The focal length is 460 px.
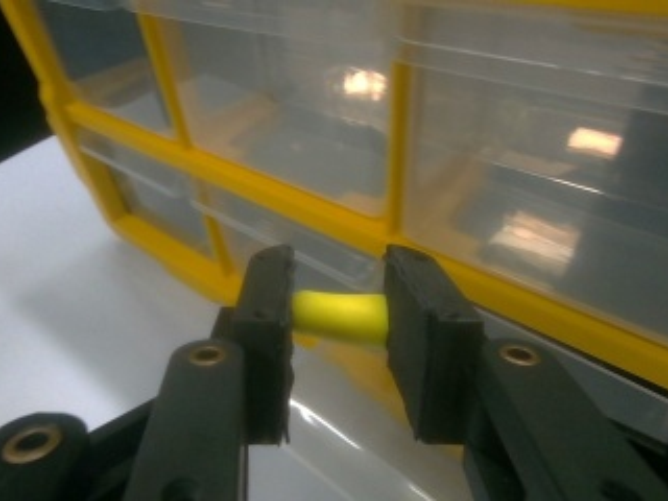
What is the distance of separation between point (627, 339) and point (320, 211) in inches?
4.41

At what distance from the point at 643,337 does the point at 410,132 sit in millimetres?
89

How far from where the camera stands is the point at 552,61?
0.350 feet

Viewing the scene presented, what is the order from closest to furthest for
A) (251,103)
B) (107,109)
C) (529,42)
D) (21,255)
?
1. (529,42)
2. (251,103)
3. (107,109)
4. (21,255)

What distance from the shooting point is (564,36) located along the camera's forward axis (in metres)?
0.102

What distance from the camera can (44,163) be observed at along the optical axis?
459 mm

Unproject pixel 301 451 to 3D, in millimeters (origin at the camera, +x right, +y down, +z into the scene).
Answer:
(-17, 105, 236)

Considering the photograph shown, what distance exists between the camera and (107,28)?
0.727 feet

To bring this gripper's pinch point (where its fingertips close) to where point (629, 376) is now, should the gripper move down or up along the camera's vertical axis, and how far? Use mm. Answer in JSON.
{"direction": "down", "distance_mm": 31}

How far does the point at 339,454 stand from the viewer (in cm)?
23.5

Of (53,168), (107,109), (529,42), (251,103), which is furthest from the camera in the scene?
(53,168)

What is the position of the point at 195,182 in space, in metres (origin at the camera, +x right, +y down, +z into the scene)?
(-0.074, -0.036, 0.237)

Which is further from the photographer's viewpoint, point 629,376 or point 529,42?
point 629,376

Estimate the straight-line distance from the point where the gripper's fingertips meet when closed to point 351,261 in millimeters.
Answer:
79

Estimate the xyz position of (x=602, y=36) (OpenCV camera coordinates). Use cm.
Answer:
(5.6, -4.5, 9.9)

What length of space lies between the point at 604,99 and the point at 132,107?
22.7 cm

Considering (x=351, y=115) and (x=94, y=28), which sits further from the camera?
(x=94, y=28)

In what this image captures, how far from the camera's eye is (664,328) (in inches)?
5.05

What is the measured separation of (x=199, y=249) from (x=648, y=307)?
9.95 inches

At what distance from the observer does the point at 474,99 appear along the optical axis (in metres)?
0.128

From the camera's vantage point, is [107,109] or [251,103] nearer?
[251,103]

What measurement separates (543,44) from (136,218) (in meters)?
0.314

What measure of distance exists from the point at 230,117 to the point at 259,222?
0.050m

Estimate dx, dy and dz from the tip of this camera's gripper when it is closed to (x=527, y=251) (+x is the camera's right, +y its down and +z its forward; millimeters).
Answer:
(59, -6, 32)

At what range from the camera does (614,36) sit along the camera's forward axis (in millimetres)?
97

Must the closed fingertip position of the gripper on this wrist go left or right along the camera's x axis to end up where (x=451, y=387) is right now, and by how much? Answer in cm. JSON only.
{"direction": "right", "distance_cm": 1.9}

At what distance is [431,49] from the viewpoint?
0.121 meters
